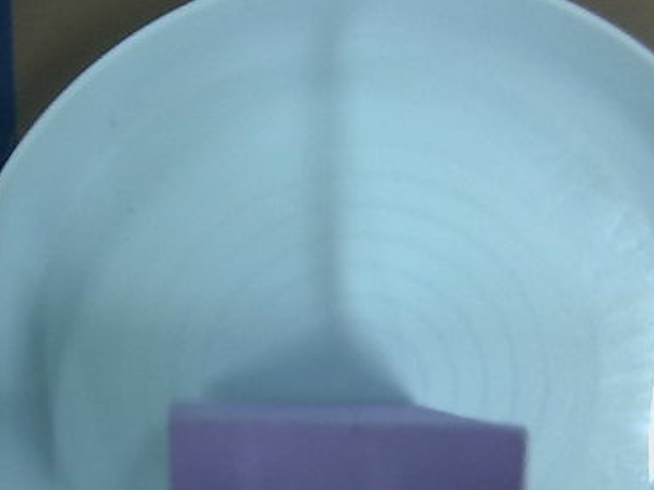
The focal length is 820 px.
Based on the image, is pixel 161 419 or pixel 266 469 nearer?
pixel 266 469

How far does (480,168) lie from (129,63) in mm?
85

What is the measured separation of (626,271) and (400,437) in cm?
8.6

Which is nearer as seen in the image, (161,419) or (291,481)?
(291,481)

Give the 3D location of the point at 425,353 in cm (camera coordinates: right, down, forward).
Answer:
(2.4, 2.7, 20.6)

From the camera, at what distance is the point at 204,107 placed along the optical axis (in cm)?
19.4

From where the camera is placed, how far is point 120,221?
0.646 ft

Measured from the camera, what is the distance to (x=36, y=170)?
188 millimetres

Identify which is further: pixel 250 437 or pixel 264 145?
pixel 264 145

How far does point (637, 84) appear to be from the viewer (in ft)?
0.641

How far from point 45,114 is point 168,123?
0.028 m

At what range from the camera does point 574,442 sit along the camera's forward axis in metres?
0.210

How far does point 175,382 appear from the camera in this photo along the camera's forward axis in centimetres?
20.3

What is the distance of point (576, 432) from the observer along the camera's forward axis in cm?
21.0

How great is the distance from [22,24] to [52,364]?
0.270 feet

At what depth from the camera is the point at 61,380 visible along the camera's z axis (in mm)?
201

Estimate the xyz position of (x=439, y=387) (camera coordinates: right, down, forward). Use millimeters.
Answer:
(28, 36, 207)

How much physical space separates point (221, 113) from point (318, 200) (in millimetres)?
31

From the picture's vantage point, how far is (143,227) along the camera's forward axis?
0.198 metres

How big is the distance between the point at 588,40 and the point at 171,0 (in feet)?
0.311

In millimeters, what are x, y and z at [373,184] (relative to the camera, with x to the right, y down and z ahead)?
(11, -14, 200)
